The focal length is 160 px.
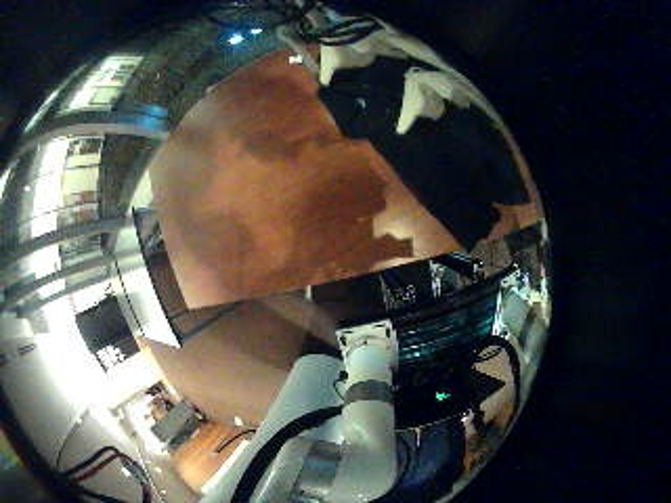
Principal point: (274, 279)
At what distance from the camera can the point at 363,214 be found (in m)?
0.221

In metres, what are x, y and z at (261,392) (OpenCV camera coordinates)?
(-0.156, 1.525, 1.803)

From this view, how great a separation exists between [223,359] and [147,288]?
5.119 ft

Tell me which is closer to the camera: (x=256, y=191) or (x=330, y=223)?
(x=330, y=223)

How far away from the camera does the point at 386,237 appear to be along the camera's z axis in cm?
21.4

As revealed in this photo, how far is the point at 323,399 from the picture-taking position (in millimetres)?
736

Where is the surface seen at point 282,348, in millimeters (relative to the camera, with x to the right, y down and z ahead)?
(84, 644, 1361)

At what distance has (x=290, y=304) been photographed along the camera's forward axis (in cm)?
117.8

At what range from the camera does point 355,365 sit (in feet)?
0.896

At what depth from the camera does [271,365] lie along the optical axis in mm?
1502

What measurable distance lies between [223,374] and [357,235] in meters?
2.503

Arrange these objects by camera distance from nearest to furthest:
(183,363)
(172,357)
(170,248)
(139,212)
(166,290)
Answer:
(170,248) → (139,212) → (166,290) → (183,363) → (172,357)

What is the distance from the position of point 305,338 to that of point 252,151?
48.90 inches

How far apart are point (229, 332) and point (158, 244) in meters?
1.390

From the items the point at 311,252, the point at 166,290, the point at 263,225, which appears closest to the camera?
the point at 311,252

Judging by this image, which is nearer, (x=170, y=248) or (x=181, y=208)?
(x=181, y=208)

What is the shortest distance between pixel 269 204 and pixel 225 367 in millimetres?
2256

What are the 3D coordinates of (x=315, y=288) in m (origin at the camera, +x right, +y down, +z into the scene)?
(0.289, 0.063, 1.038)

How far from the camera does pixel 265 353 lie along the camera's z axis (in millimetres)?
1475

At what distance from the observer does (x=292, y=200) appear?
26.5 centimetres

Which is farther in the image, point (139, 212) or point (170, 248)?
point (139, 212)

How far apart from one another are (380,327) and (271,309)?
101.8 centimetres

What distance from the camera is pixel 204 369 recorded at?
232.8 centimetres
